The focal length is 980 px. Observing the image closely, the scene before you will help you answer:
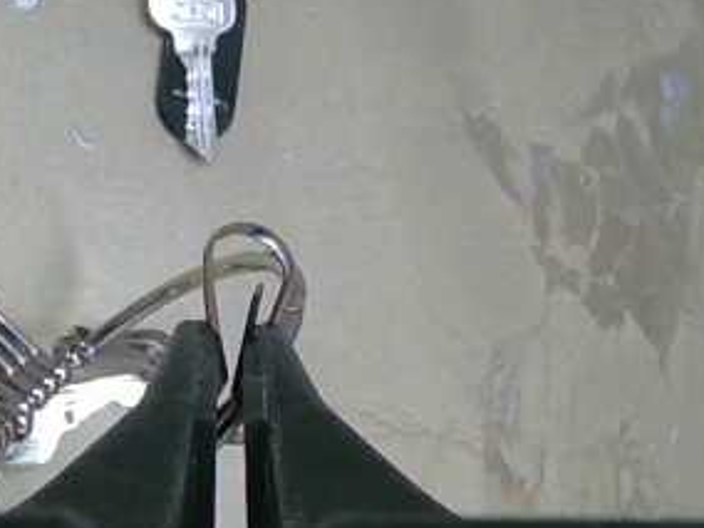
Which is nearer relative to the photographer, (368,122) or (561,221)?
(368,122)

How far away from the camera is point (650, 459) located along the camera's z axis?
1.154ft

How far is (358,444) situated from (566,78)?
259mm

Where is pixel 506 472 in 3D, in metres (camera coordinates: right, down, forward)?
(0.048, 0.065, 0.314)

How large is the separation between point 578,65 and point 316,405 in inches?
10.07

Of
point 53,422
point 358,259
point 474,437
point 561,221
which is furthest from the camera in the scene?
point 561,221

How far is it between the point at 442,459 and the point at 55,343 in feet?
0.413

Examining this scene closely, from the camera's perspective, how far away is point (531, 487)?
1.046 feet

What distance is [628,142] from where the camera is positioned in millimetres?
350

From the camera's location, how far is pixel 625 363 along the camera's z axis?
0.346 meters

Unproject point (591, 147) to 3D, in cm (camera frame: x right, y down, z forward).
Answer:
(8.0, -4.0, 34.0)

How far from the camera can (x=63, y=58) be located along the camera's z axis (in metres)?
0.234

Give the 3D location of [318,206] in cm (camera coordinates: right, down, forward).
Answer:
(-1.0, -1.6, 27.6)

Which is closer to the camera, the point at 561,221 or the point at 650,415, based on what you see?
the point at 561,221

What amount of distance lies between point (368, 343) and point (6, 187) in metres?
0.113

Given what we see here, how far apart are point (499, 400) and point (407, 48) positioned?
112 mm

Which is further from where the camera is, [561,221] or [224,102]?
[561,221]

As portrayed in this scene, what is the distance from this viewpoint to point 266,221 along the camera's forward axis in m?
0.267

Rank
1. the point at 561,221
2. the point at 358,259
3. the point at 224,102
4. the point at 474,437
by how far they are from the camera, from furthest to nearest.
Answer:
the point at 561,221 → the point at 474,437 → the point at 358,259 → the point at 224,102

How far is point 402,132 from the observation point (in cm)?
29.4

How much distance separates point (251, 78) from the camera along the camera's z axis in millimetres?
265

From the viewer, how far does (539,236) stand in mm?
325

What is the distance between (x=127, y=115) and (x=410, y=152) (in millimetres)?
91
